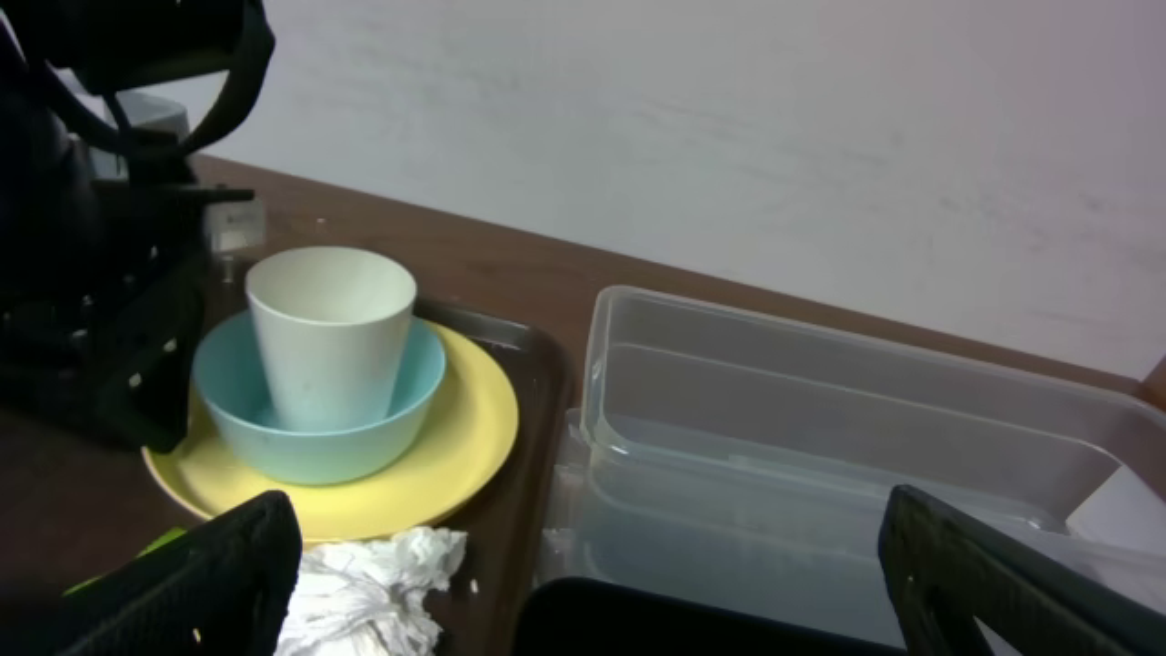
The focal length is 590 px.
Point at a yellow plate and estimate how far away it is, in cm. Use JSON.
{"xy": [403, 498], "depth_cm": 28.6}
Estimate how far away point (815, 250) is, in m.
0.59
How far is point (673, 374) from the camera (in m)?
0.34
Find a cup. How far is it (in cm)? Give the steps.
Pixel: (330, 294)
Opposite edges: (260, 351), (410, 321)
Size in the image = sqrt((410 - 260)^2 + (351 - 321)^2) = 153 px
Physical size: about 7.0 cm
Distance = focal length * physical size / size in the image = 590 * 7.0 / 153 = 27.0 cm
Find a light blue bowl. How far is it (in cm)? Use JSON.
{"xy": [310, 458], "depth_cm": 27.2}
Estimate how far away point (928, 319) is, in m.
0.61
